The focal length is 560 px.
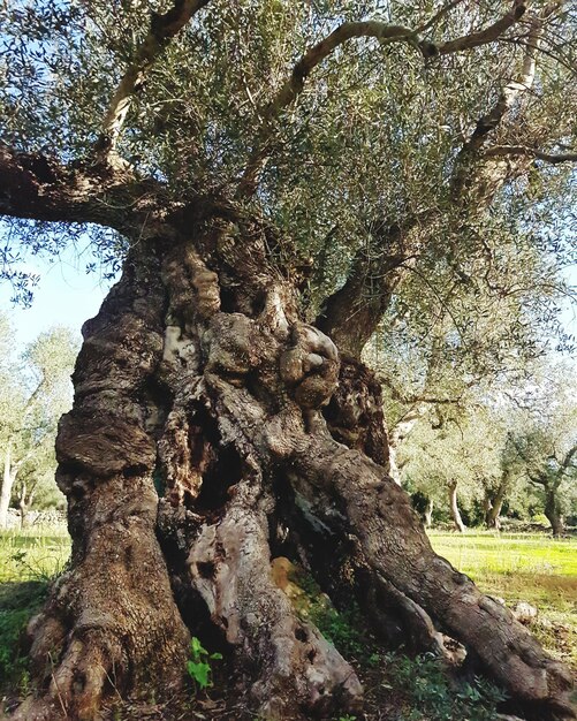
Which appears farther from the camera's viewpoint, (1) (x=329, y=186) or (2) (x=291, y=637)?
(1) (x=329, y=186)

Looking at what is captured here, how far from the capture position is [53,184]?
678cm

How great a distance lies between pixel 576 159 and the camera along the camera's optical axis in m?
6.91

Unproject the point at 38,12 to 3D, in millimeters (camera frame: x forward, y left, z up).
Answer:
(6160, 2730, 3806)

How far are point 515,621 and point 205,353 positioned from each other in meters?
3.97

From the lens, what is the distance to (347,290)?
7.91 m

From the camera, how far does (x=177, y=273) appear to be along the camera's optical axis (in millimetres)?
7117

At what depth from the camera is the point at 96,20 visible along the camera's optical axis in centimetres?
651

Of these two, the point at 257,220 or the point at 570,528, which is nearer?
the point at 257,220

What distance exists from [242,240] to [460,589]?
4902 millimetres

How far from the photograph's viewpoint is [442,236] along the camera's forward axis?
6.87 m

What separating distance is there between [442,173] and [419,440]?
26.5m

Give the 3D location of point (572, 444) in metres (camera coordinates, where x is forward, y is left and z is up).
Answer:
(38.97, -19.66, -5.77)

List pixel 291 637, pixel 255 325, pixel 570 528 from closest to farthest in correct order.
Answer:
1. pixel 291 637
2. pixel 255 325
3. pixel 570 528

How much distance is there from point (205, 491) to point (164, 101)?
13.2 feet

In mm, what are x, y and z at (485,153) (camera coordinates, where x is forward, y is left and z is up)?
(7258, -2535, 2661)

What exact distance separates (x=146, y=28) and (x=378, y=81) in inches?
106

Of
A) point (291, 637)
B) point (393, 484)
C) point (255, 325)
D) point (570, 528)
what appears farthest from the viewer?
point (570, 528)

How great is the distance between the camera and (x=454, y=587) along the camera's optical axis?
4152mm

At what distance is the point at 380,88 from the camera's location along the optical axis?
21.6 feet

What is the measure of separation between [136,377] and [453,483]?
36918 millimetres

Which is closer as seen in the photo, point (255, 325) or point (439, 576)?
point (439, 576)

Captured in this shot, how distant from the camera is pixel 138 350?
21.2 feet
